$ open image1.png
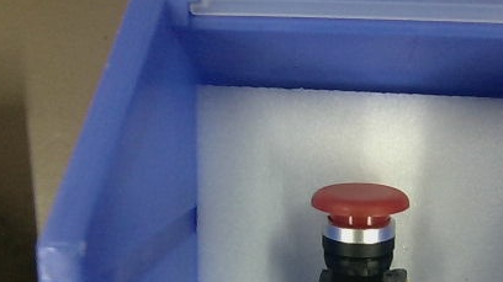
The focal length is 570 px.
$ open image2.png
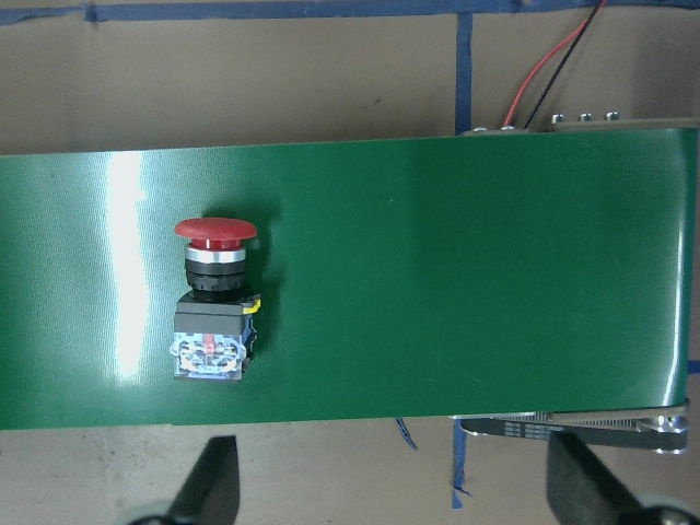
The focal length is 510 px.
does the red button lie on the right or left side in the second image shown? left
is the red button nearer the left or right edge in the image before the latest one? right
